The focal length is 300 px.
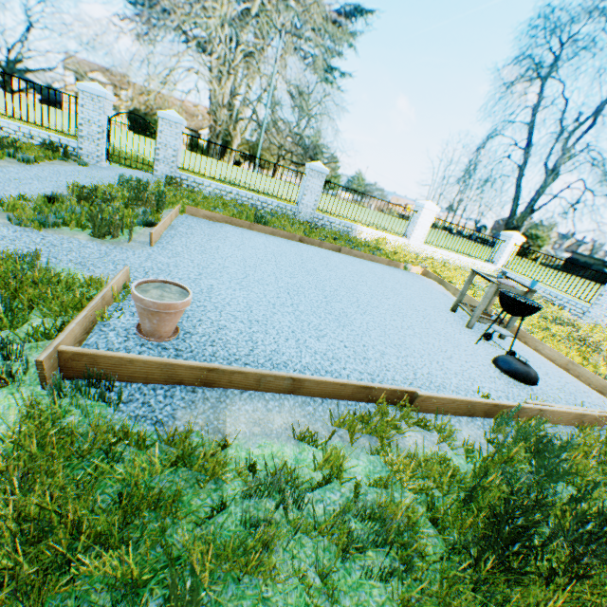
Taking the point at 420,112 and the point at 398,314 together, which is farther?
the point at 420,112

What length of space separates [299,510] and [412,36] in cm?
6956

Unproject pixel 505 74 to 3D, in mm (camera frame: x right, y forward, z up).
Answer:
(33348, 50219, 37899)

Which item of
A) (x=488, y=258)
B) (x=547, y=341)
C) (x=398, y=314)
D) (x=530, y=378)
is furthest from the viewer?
(x=488, y=258)

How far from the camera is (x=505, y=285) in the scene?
5.55 m

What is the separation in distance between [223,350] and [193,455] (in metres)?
1.06

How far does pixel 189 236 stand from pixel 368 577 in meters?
5.94

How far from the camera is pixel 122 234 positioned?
17.7 ft

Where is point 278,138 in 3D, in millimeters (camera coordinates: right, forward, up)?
(-5018, 60594, 32853)

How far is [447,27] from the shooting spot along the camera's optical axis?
49.5 m

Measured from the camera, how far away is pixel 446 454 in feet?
9.14

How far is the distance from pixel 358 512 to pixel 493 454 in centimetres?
161

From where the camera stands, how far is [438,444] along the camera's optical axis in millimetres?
2879

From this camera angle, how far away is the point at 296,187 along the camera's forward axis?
4481 cm

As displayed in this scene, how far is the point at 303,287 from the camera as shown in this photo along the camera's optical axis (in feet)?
16.9

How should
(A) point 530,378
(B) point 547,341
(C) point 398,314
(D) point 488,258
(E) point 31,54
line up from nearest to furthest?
1. (A) point 530,378
2. (C) point 398,314
3. (B) point 547,341
4. (D) point 488,258
5. (E) point 31,54

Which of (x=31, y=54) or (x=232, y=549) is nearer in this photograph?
(x=232, y=549)

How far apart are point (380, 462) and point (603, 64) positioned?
71.3 metres

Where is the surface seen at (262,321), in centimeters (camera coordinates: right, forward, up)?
(-49, 362, -22)

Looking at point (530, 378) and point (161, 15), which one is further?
point (161, 15)

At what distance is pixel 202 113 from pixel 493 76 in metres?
50.9

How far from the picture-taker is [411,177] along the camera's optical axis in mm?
61906

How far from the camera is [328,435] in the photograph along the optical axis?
101 inches
